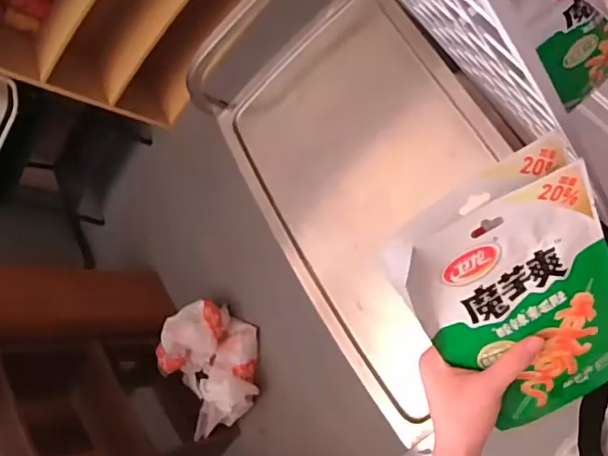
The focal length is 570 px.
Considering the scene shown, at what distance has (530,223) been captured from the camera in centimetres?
36.5

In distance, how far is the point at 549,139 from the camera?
373 mm

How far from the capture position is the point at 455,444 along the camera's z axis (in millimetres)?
418

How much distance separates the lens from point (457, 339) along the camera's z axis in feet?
1.364

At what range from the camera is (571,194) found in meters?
0.352

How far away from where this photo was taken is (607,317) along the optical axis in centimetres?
41.6

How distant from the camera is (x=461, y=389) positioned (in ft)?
1.349
